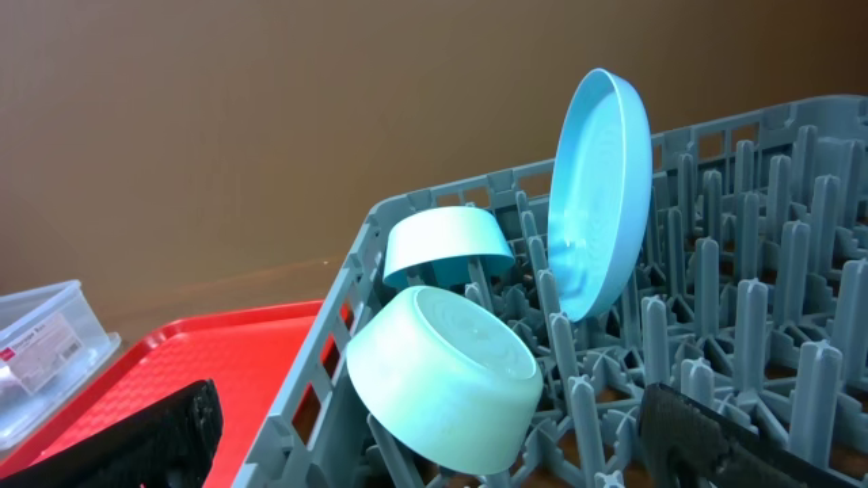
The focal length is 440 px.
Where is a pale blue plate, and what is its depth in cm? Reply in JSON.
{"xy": [601, 178], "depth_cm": 35.1}
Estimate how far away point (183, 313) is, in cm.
64.1
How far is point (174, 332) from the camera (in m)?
0.574
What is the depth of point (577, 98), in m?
0.348
